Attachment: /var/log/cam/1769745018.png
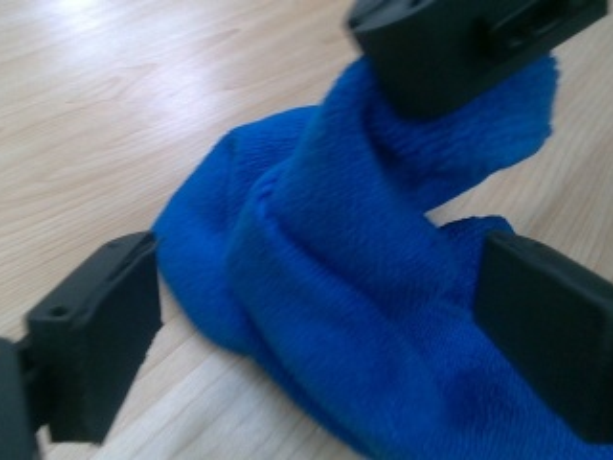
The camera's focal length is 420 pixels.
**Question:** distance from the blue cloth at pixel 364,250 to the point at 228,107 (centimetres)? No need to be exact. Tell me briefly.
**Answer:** Straight line: 16 centimetres.

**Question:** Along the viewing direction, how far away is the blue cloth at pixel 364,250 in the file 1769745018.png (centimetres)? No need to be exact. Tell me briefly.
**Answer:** That's 11 centimetres.

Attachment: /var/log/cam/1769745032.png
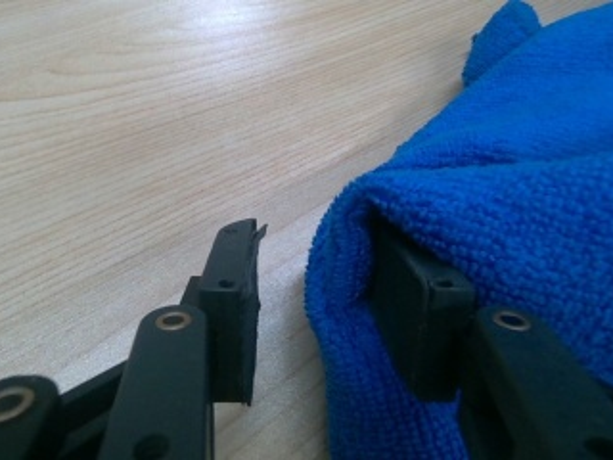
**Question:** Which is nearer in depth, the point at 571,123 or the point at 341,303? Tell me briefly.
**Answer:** The point at 341,303 is the nearer one.

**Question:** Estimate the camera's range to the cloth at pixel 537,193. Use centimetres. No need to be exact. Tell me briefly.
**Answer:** I'd say 9 centimetres.

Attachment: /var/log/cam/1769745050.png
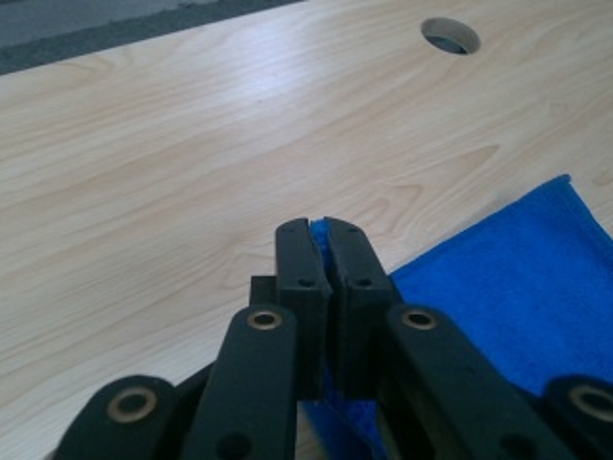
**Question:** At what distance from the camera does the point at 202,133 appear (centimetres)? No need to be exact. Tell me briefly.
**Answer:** Estimated at 24 centimetres.

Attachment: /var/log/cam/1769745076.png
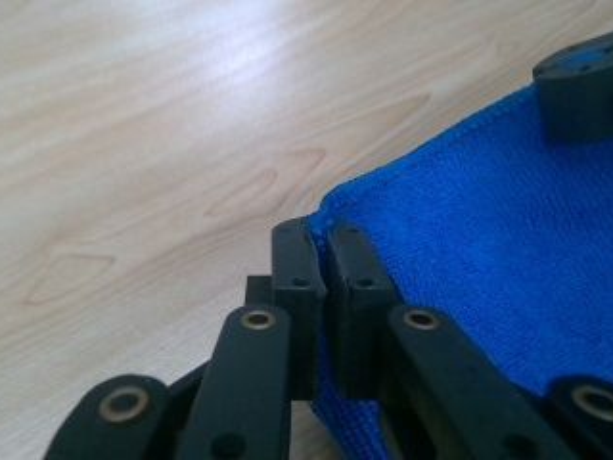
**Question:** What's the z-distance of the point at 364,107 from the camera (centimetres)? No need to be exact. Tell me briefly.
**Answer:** Approximately 21 centimetres.

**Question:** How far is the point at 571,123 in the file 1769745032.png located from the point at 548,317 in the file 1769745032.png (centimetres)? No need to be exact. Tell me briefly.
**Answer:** Estimated: 7 centimetres.

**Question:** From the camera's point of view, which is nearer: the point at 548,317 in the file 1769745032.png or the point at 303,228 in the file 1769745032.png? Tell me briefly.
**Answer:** Should be the point at 548,317 in the file 1769745032.png.

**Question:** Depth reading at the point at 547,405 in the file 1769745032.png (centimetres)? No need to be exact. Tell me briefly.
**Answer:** Around 5 centimetres.

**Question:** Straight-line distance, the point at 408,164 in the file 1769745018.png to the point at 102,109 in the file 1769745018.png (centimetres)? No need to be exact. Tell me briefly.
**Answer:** 20 centimetres or so.

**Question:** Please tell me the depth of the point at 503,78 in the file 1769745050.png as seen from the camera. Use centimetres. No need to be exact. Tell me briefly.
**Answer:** I'd estimate 32 centimetres.

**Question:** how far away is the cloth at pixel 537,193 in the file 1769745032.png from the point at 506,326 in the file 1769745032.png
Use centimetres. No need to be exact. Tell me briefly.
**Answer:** It comes to 3 centimetres.

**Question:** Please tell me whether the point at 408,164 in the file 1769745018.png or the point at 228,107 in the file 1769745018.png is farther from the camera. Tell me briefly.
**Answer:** The point at 228,107 in the file 1769745018.png, it's more distant.

